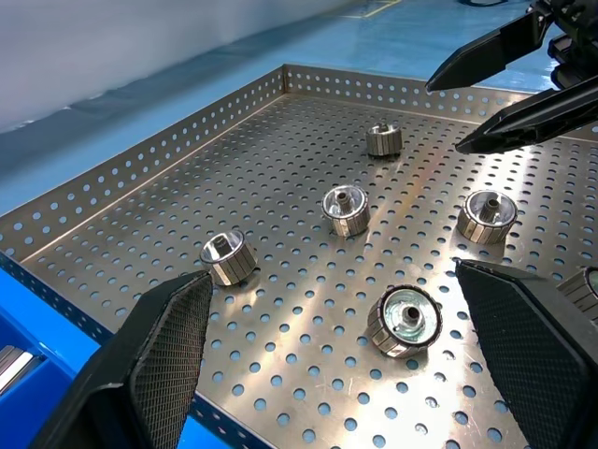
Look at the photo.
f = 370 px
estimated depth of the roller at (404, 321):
199 millimeters
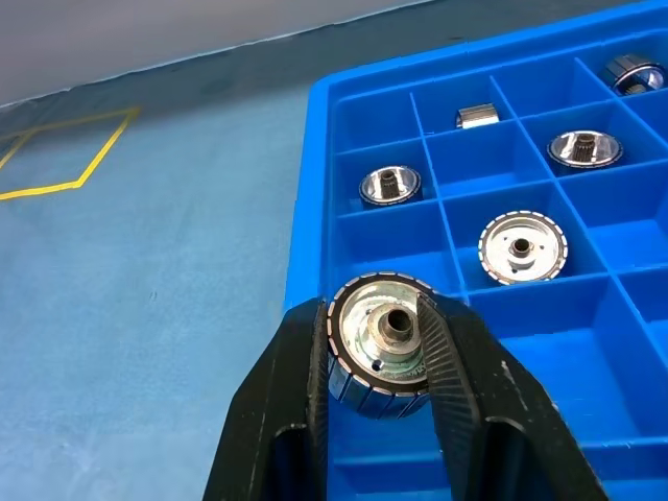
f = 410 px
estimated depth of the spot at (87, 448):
185 millimeters
